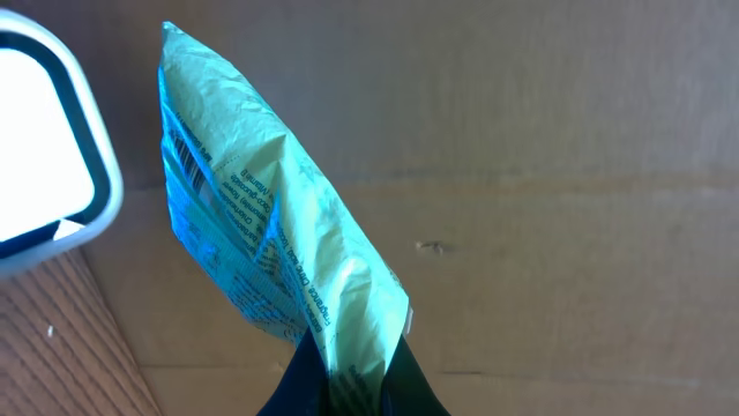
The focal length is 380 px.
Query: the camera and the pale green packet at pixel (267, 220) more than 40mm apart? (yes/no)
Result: yes
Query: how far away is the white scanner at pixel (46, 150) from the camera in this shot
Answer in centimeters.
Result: I'd say 13.7cm.
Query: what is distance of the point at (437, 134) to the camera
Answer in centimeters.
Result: Its depth is about 18.4cm.
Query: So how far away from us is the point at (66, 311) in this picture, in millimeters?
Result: Somewhere near 224mm.
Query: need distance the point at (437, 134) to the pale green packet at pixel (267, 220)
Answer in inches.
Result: Looks like 4.9in.
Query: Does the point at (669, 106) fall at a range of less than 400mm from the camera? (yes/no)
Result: yes
